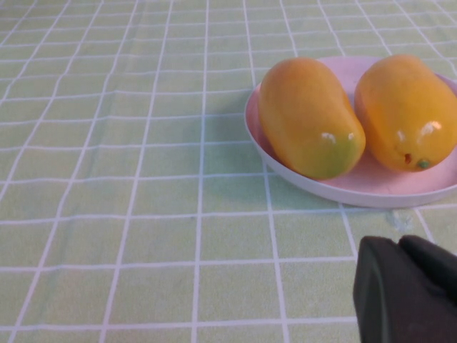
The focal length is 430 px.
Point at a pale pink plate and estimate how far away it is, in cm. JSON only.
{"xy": [370, 186], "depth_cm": 30.2}
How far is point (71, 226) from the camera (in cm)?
29.1
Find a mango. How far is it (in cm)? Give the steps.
Location: (313, 130)
Endpoints: (266, 138), (349, 101)
Span in pixels = sqrt((349 - 266)^2 + (138 - 101)^2) = 91 px
Physical span ≈ 6.2 cm
Distance from the camera = focal length * physical span / span in pixels = 430 * 6.2 / 91 = 29.3 cm
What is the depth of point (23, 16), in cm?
57.6
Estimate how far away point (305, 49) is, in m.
0.465
